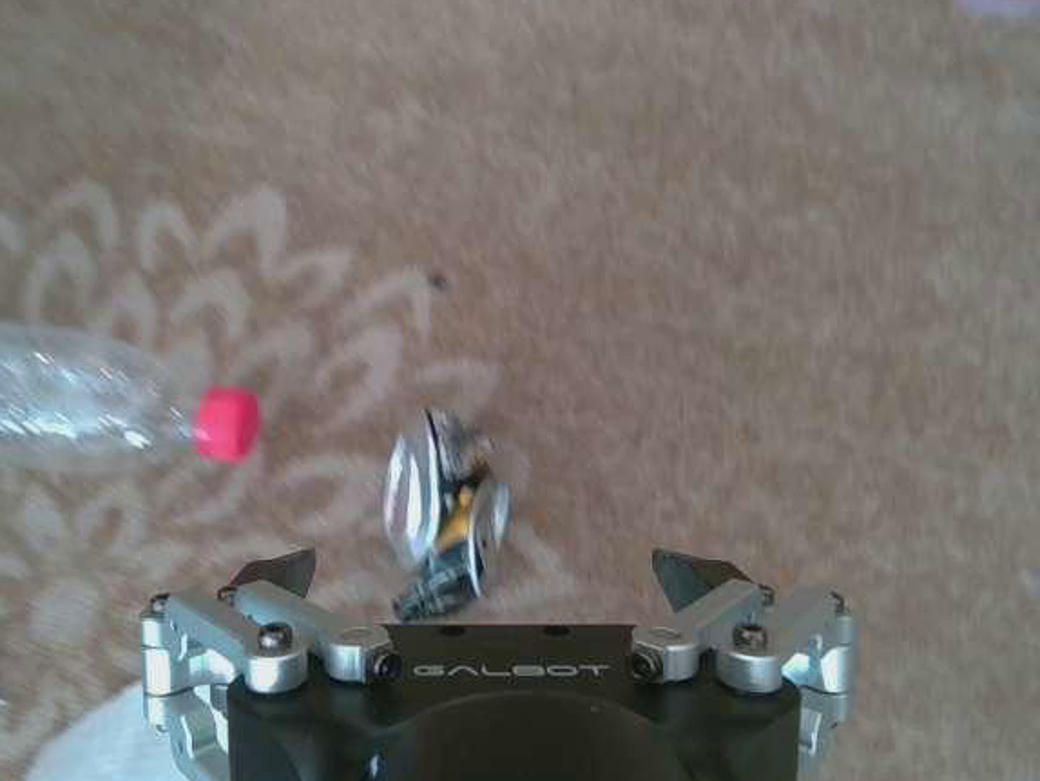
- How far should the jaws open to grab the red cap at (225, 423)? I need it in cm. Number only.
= 2.6
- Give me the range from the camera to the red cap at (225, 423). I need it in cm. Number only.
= 29.9
